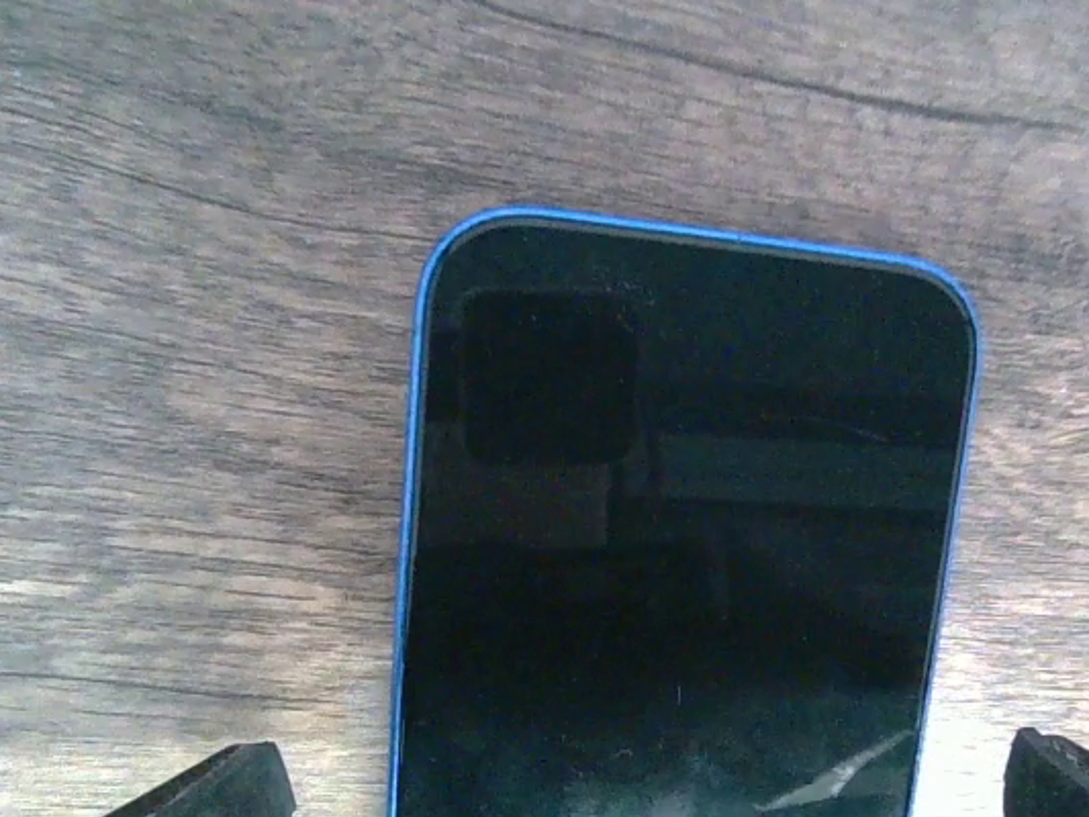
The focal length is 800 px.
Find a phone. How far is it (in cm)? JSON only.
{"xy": [685, 440], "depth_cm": 10.1}
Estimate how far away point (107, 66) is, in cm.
9.0
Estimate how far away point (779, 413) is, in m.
0.10
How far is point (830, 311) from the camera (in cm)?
10.1
